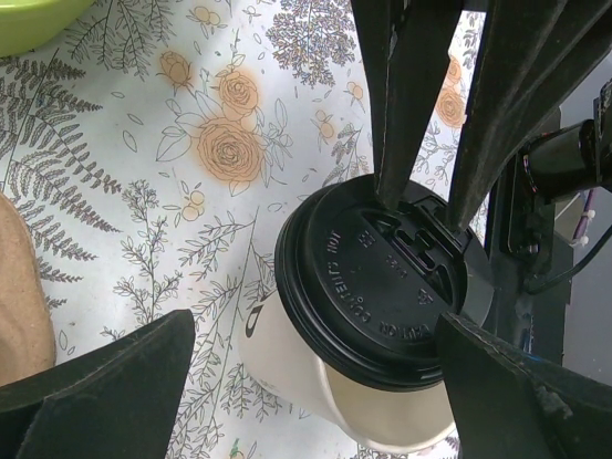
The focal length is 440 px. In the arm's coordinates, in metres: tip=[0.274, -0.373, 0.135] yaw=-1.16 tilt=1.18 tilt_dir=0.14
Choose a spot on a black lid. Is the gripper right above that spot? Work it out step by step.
Black lid: pixel (367, 273)
Where the gripper would land: (314, 321)
Gap right in the image: about 0.017 m
Gap up in the image: about 0.017 m
Image right, in the arm's axes = (cos(yaw), sin(yaw)) = (cos(-1.16), sin(-1.16)) = (0.399, -0.917)
Image up, in the arm's axes = (-sin(yaw), cos(yaw)) = (0.917, 0.399)
Move = gap right * image right + gap up * image up = 0.017 * (0.399, -0.917) + 0.017 * (0.917, 0.399) = (0.022, -0.009) m
New position = tip + move = (0.274, -0.373) + (0.022, -0.009) = (0.296, -0.382) m
Length of the move = sqrt(0.022^2 + (-0.009)^2) = 0.024 m
Lined up (within 0.02 m)? 0.024 >= 0.02, so no
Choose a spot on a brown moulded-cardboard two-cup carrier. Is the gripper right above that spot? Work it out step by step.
Brown moulded-cardboard two-cup carrier: pixel (13, 347)
Where the gripper would land: (314, 321)
Gap right in the image: about -0.088 m
Gap up in the image: about -0.010 m
Image right, in the arm's axes = (cos(yaw), sin(yaw)) = (cos(-1.16), sin(-1.16)) = (0.399, -0.917)
Image up, in the arm's axes = (-sin(yaw), cos(yaw)) = (0.917, 0.399)
Move = gap right * image right + gap up * image up = -0.088 * (0.399, -0.917) + (-0.010) * (0.917, 0.399) = (-0.044, 0.077) m
New position = tip + move = (0.274, -0.373) + (-0.044, 0.077) = (0.230, -0.296) m
Length of the move = sqrt((-0.044)^2 + 0.077^2) = 0.089 m
Lined up (within 0.02 m)? 0.089 >= 0.02, so no
